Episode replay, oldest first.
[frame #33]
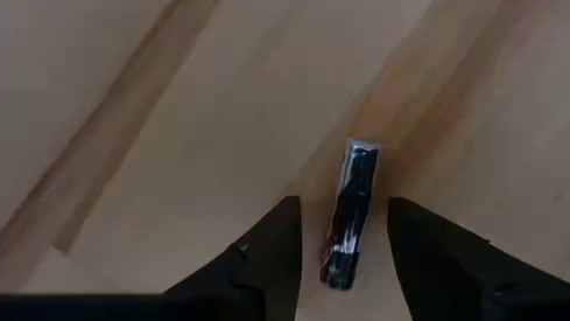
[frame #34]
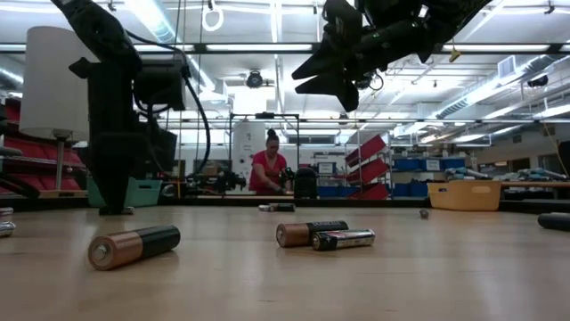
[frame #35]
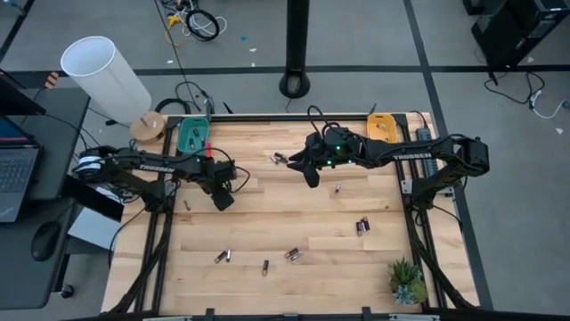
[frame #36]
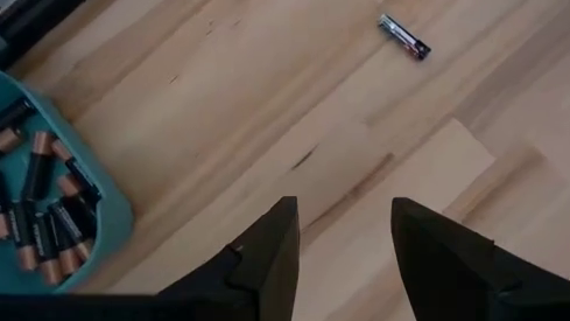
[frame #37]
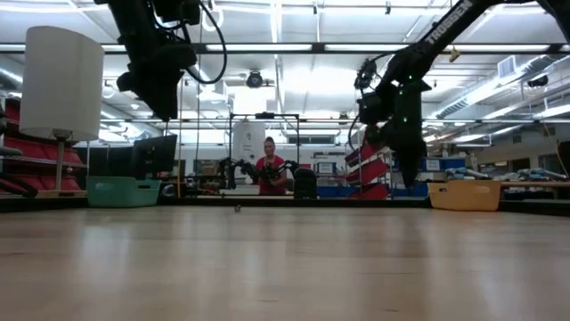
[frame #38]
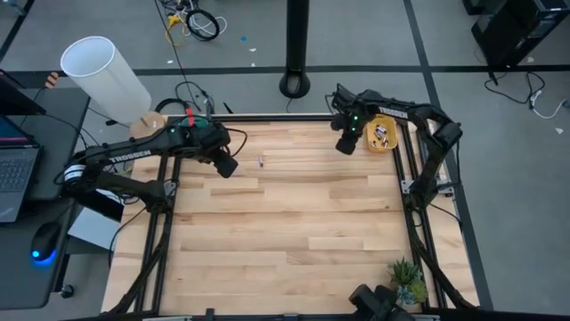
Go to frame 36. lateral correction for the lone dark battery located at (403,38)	Right: 0.055 m.
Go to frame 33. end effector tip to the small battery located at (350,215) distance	0.002 m.
